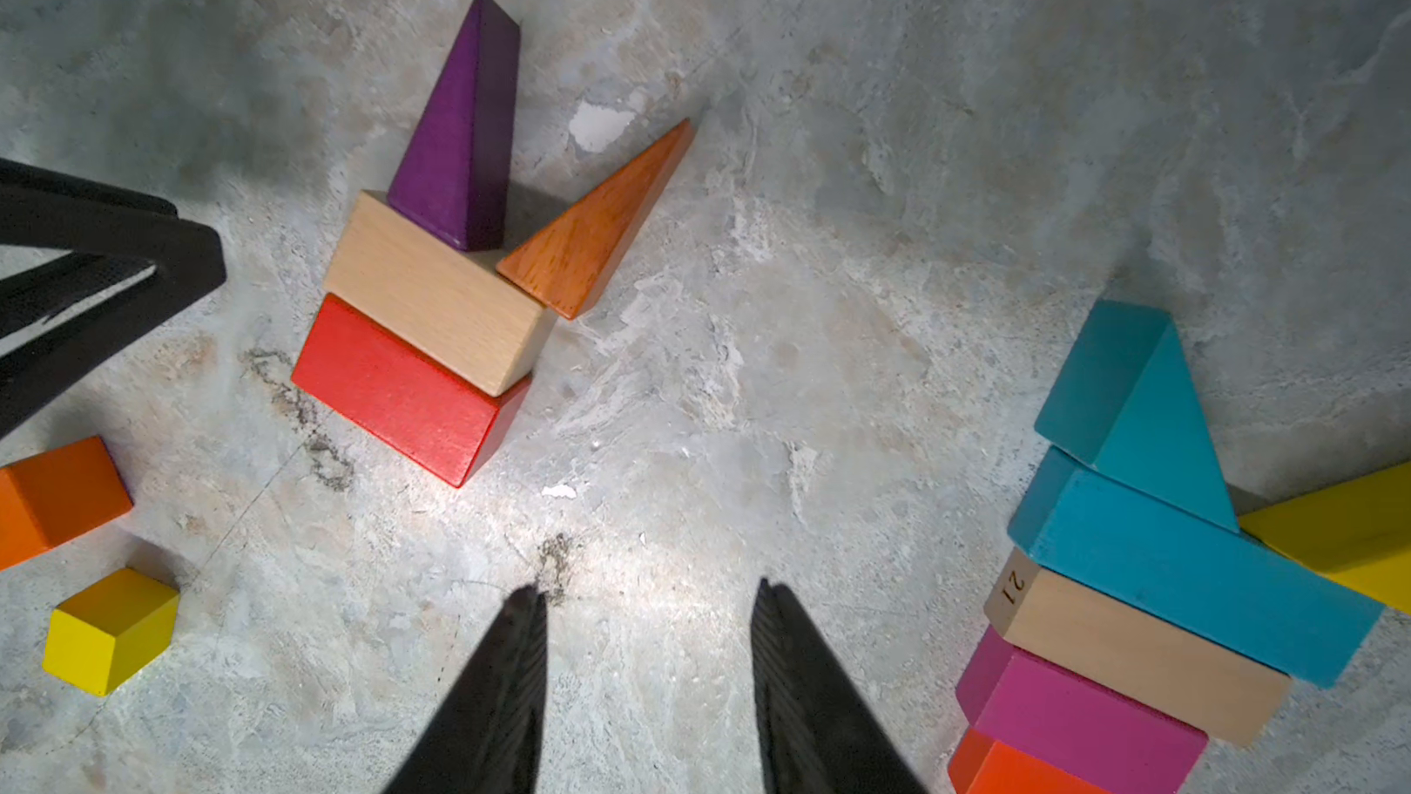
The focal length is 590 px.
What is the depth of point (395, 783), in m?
0.060
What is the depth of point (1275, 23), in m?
0.160
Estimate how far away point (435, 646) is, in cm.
20.7
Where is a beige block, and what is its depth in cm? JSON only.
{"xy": [430, 292], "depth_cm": 16.4}
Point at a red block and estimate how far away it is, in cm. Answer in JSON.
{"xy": [373, 379], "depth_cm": 16.8}
